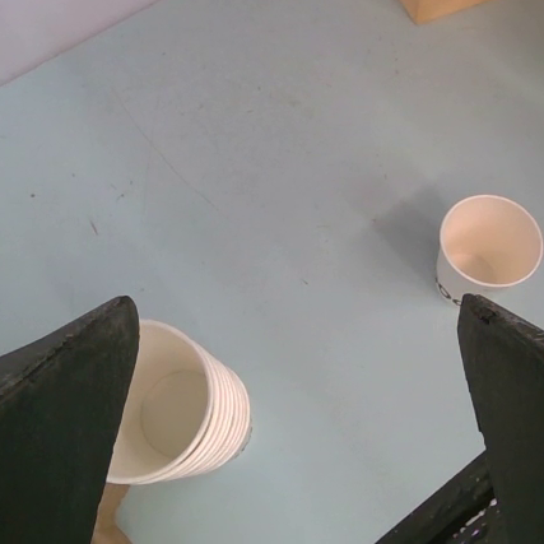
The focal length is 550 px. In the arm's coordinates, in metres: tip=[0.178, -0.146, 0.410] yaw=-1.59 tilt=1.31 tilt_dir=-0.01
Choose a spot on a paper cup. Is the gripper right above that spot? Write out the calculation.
Paper cup: at (489, 231)
Where the gripper would land: (327, 439)
Gap right in the image ≈ 0.163 m
Gap up in the image ≈ 0.183 m
Image right, in the arm's axes = (cos(yaw), sin(yaw)) = (cos(-1.59), sin(-1.59)) = (-0.019, -1.000)
Image up, in the arm's axes = (-sin(yaw), cos(yaw)) = (1.000, -0.019)
Move = gap right × image right + gap up × image up = 0.163 × (-0.019, -1.000) + 0.183 × (1.000, -0.019) = (0.180, -0.166) m
Target = tip + move = (0.178, -0.146) + (0.180, -0.166) = (0.358, -0.312) m
Length of the move = √(0.180² + (-0.166)²) = 0.245 m
Lined up (within 0.02 m)? 0.245 ≥ 0.02, so no
